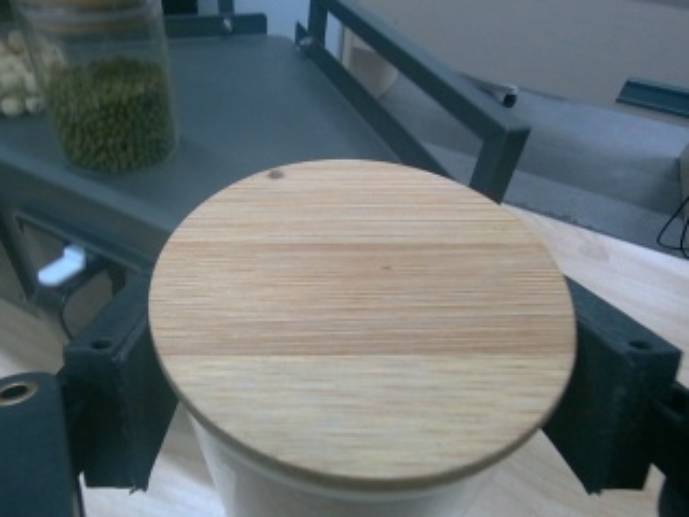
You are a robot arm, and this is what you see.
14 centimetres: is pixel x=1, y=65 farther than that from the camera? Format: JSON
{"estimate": true}

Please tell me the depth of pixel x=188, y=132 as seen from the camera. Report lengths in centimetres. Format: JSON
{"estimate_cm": 25.7}

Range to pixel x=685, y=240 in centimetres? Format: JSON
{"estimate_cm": 148.8}

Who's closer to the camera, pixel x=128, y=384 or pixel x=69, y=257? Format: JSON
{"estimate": "pixel x=128, y=384"}

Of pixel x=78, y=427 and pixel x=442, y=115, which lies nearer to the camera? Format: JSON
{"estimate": "pixel x=78, y=427"}

